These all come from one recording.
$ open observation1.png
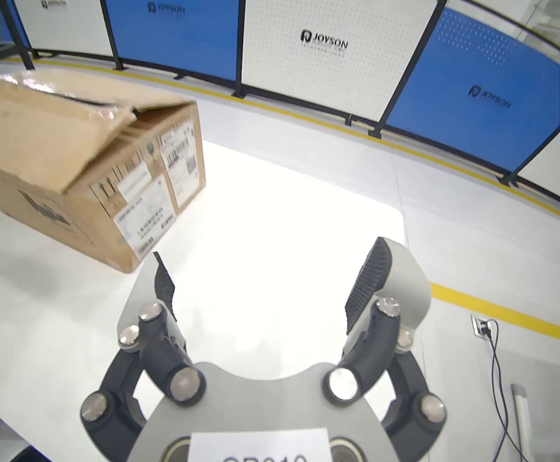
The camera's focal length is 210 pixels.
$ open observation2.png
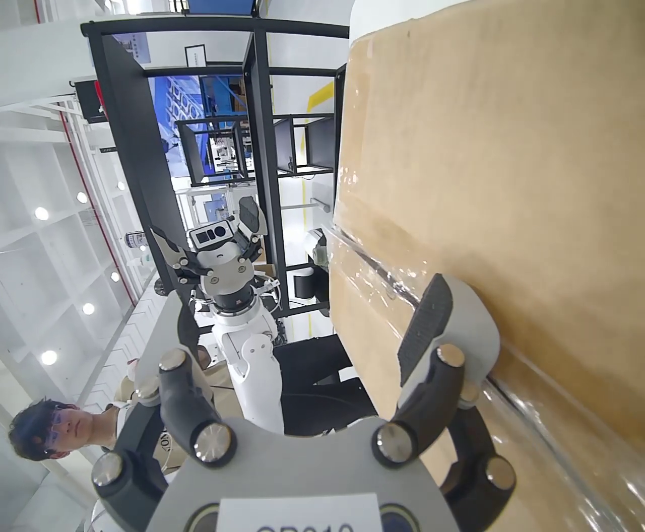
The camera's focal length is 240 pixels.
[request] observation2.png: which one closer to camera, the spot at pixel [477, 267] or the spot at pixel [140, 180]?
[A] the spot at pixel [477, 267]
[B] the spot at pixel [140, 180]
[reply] A
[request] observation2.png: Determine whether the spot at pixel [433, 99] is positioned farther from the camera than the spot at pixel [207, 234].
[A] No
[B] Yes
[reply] A
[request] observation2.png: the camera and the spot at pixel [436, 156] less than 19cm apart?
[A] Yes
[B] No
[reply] A
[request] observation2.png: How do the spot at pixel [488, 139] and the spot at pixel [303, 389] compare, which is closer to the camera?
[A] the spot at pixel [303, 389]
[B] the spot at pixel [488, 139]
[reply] B
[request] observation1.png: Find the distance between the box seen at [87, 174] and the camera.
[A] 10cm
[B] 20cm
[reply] B
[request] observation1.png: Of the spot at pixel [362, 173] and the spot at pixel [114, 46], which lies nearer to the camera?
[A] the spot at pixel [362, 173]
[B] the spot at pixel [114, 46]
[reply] A
